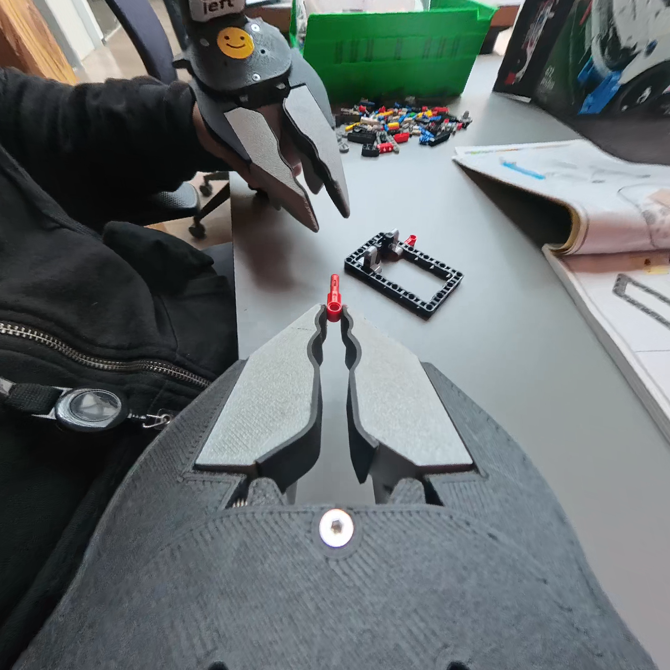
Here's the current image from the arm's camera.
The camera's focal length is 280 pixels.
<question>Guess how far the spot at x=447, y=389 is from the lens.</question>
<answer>3.4 in.</answer>
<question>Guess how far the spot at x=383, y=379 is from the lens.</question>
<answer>3.5 in.</answer>
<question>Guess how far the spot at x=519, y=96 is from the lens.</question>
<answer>19.2 in.</answer>
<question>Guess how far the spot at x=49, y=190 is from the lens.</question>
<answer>11.1 in.</answer>
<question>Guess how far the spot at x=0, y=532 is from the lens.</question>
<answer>5.0 in.</answer>
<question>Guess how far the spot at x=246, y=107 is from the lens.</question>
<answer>8.1 in.</answer>
